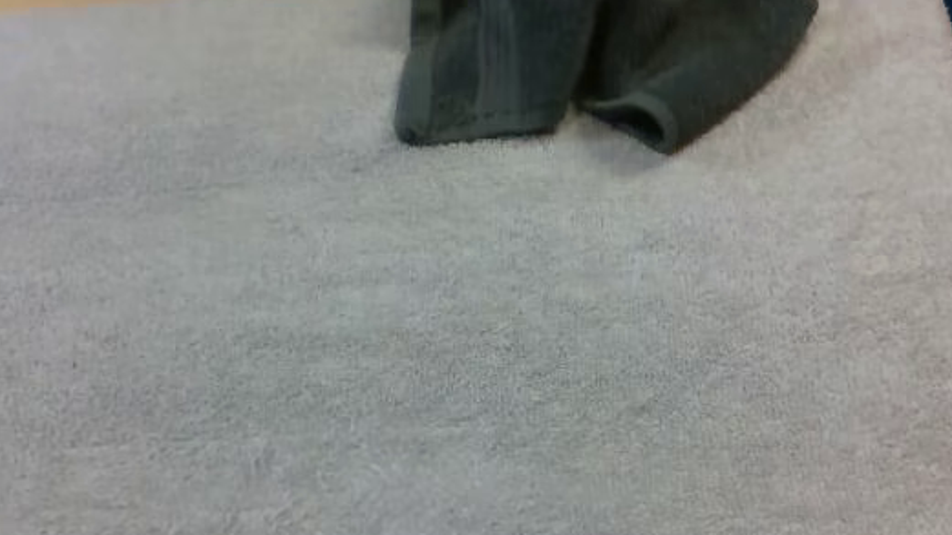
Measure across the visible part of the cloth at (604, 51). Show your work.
Physical size ≈ 19.2 cm
Edge pixels: (410, 51), (792, 51)
Apparent size = 792 − 410 = 382 px
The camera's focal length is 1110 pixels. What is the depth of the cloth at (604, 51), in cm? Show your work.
Distance from the camera = focal length × physical size ÷ apparent size = 1110 × 19.2 ÷ 382 = 55.8 cm
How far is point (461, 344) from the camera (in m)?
0.447
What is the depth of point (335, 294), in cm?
47.5
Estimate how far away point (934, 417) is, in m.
0.393
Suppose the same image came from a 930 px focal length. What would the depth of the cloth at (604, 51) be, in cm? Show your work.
Distance from the camera = focal length × physical size ÷ apparent size = 930 × 19.2 ÷ 382 = 46.7 cm
